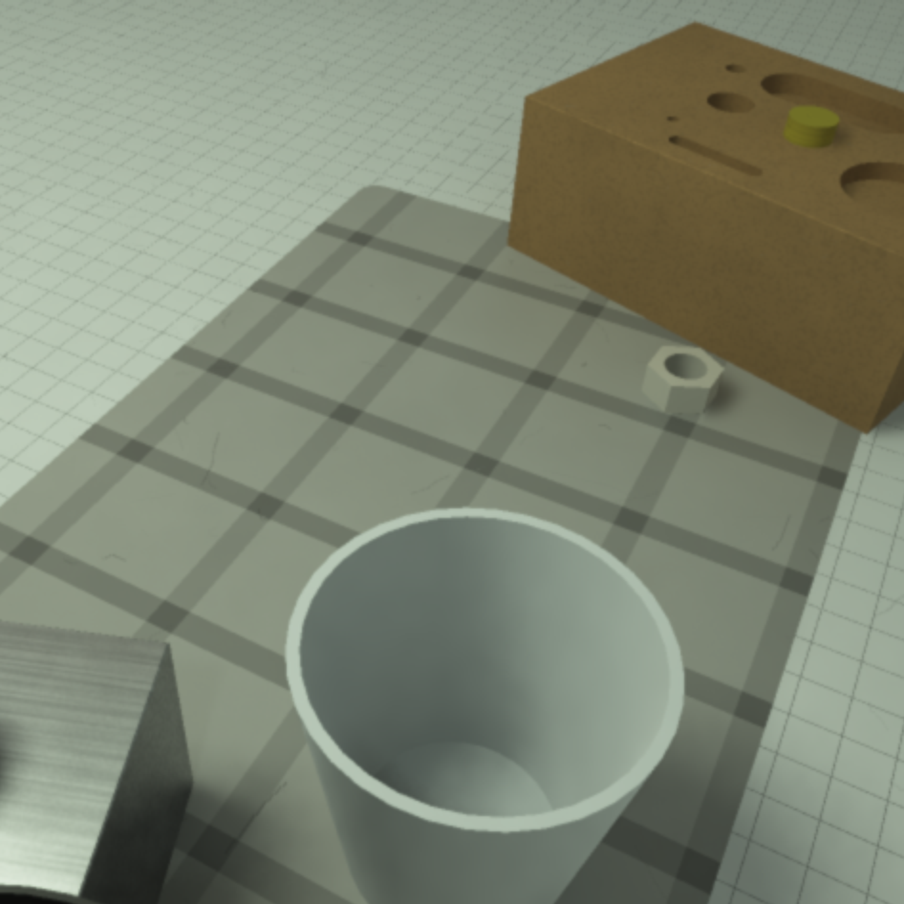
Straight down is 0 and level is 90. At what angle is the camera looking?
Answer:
48 degrees
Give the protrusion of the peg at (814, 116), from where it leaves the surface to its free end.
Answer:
9 mm
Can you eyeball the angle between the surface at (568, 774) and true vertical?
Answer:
9 degrees
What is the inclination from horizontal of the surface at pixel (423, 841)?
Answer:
81 degrees
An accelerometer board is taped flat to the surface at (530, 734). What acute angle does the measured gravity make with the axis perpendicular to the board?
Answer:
81 degrees
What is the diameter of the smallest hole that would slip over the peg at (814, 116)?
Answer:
19 mm
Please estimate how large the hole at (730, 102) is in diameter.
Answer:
20 mm
